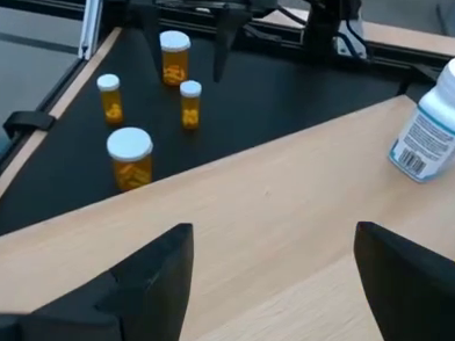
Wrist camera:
Input: Compared with 8 centimetres, is the small round white bottle cap at (128, 142) narrower? Reply YES or NO.
Output: YES
Input: Should the small round white bottle cap at (128, 142) be moved right or left so that it lands in the horizontal middle of the photo?
Output: Right
